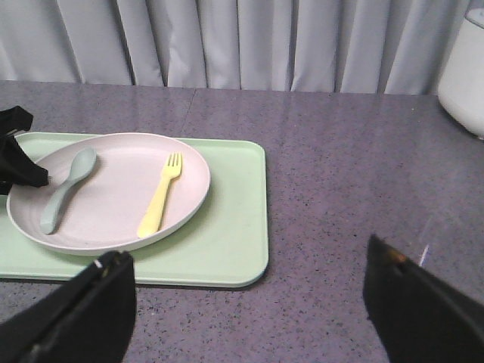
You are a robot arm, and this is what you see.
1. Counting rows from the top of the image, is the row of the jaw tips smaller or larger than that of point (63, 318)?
The row number is smaller for the jaw tips.
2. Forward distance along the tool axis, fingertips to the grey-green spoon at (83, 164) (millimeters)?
369 millimeters along the approach axis.
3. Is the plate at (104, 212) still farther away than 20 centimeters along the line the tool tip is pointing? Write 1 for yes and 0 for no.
1
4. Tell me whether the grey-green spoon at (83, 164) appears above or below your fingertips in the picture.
In the picture, the grey-green spoon at (83, 164) is above the fingertips.
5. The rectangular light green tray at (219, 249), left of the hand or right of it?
Left for the rectangular light green tray at (219, 249).
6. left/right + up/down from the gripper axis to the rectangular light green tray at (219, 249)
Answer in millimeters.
Move 26 millimeters left and 143 millimeters down.
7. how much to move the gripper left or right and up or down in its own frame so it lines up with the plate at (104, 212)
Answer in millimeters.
It's 163 millimeters left and 125 millimeters down in the gripper's frame.
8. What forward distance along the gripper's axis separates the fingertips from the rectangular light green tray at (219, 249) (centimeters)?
That'd be 24.1 centimeters.
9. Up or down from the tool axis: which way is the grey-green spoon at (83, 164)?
It's down in the gripper's frame.
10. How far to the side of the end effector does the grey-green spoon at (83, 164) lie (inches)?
Something like 8.4 inches left.
